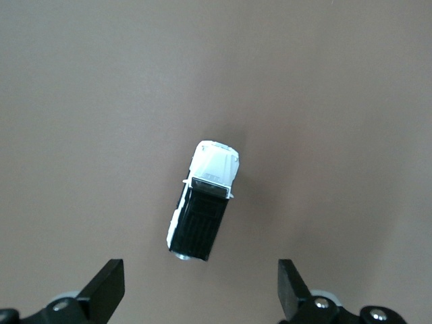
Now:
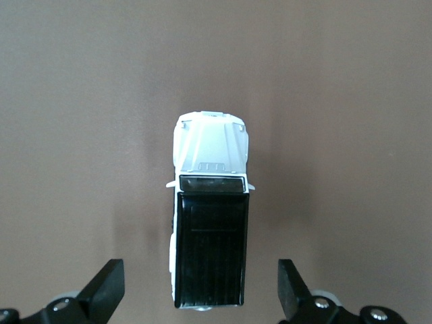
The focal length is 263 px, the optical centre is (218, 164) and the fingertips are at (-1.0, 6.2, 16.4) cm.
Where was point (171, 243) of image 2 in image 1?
[175, 214]
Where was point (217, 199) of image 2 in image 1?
[210, 197]
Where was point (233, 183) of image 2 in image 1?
[221, 191]
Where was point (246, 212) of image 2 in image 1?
[224, 209]
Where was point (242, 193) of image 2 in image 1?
[225, 198]
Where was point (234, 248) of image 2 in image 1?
[211, 227]
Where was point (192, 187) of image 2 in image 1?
[197, 186]
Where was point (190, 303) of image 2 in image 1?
[178, 251]
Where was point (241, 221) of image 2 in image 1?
[220, 213]
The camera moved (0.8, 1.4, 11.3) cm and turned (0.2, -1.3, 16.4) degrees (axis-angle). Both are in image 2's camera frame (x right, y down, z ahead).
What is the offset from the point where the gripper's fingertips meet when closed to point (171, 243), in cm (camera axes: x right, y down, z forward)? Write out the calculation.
Match in image 1: (175, 214)
Lens distortion: small
Corrected for the turn = (175, 214) rotated by (-0.2, 1.3, -16.4) degrees = (197, 224)
Parallax in x = 197 - 171 = 26 px
Pixels from centre = 197 - 218 = -21 px
Depth = (focal length × move right - pixels from centre × move ahead) / parallax = (263 × 0.8 - (-21) × 11.3) / 26 = (210.4 - (-237.3)) / 26 = 447.7 / 26 = 17.2 cm
Right of the camera = (x - centre x) × depth / focal length = (171 - 218) × 17.2 / 263 = -3.1 cm
Down from the camera = (y - centre y) × depth / focal length = (243 - 164) × 17.2 / 263 = 5.2 cm
From the fingertips = (right, down, depth) - fingertips = (-3.1, 5.2, 17.2) - (-1.0, 6.2, 16.4) = (-2.1, -1.0, 0.8) cm
If I closed now, would that point be between the fingertips? maybe
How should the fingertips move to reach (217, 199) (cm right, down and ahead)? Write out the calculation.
Match in image 1: (210, 197)
Lens distortion: small
Corrected for the turn = (210, 197) rotated by (-0.2, 1.3, -16.4) degrees = (226, 198)
Parallax in x = 226 - 217 = 9 px, too small to triangulate
Depth ≈ 15.3 cm
Right of the camera = (x - centre x) × depth / focal length = (217 - 218) × 15.3 / 263 = -0.1 cm
Down from the camera = (y - centre y) × depth / focal length = (199 - 164) × 15.3 / 263 = 2.0 cm
From the fingertips = (right, down, depth) - fingertips = (-0.1, 2.0, 15.3) - (-1.0, 6.2, 16.4) = (0.9, -4.2, -1.1) cm
If I closed now, would that point be between the fingertips? no
